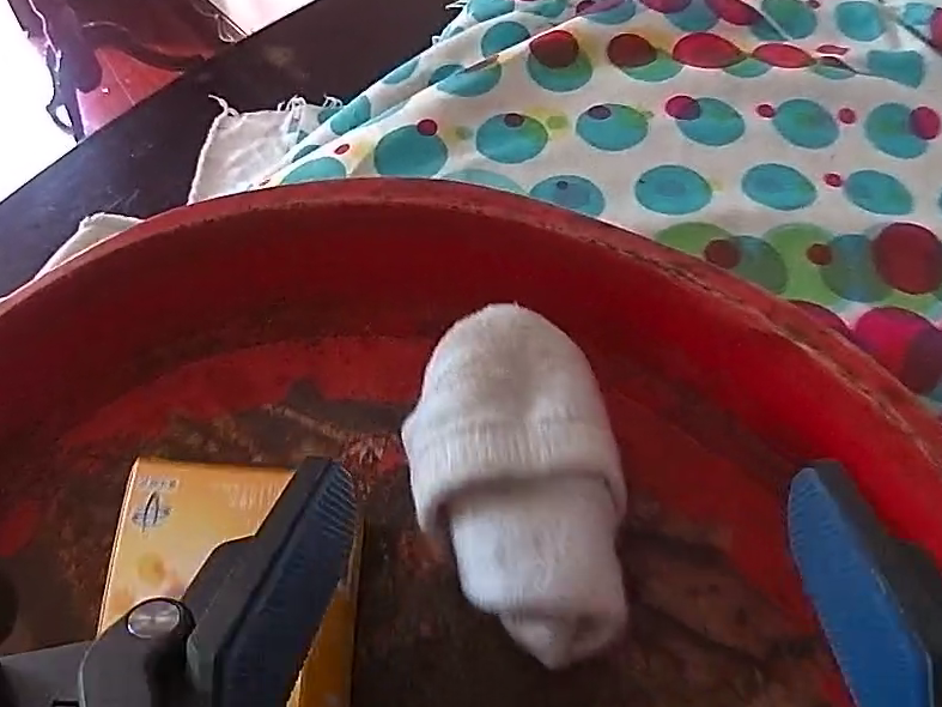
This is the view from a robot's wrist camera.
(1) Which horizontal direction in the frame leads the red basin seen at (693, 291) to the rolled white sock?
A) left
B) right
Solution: A
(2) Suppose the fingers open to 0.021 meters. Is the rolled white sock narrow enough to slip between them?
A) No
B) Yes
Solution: A
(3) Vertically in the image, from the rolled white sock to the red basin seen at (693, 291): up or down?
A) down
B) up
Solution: B
